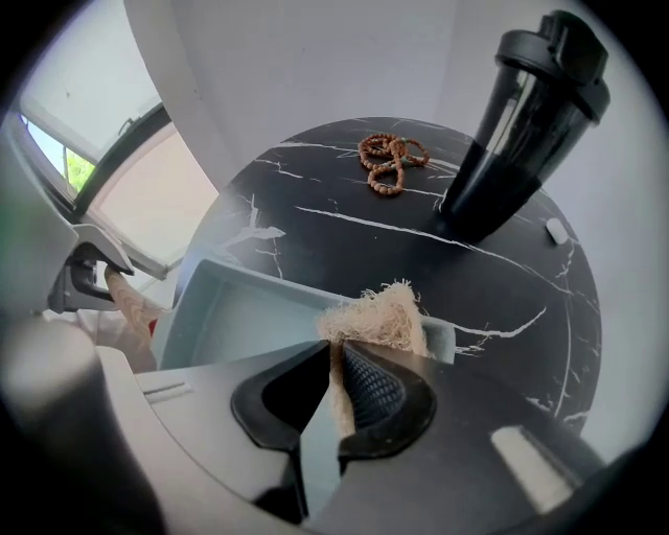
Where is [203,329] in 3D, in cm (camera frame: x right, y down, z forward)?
(-12.5, 6.2, 11.7)

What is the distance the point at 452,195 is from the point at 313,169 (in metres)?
0.184

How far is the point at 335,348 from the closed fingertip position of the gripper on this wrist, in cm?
1.2

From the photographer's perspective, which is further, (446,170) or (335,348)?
(446,170)

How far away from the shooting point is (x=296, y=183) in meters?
0.198

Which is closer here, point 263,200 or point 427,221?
point 427,221

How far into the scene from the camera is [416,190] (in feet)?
0.591

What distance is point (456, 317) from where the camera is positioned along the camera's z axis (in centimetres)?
11.3

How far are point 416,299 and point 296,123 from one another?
1.972 feet

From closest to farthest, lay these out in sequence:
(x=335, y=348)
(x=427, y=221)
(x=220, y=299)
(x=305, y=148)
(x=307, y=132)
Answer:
1. (x=335, y=348)
2. (x=220, y=299)
3. (x=427, y=221)
4. (x=305, y=148)
5. (x=307, y=132)

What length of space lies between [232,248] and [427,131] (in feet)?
1.499

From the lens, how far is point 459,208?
133 mm

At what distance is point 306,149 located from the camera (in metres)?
0.240

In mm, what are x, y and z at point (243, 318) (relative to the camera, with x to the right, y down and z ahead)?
(-81, 48, 123)

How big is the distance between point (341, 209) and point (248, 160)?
49.2 cm

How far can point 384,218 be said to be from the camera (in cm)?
16.2

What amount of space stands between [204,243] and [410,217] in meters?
0.251

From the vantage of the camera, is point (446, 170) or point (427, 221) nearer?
point (427, 221)

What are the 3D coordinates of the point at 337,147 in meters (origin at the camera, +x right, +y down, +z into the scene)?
(0.002, -0.200, 0.236)

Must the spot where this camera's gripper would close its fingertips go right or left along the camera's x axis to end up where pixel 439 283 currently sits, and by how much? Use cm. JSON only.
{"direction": "right", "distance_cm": 10.0}

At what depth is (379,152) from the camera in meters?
0.211

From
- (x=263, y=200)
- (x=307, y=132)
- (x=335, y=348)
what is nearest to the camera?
(x=335, y=348)

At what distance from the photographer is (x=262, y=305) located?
0.127m

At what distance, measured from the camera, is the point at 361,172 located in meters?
0.200

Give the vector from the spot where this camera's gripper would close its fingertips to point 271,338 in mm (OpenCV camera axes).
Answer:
(-45, 7, 9)

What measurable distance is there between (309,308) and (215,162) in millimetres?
574
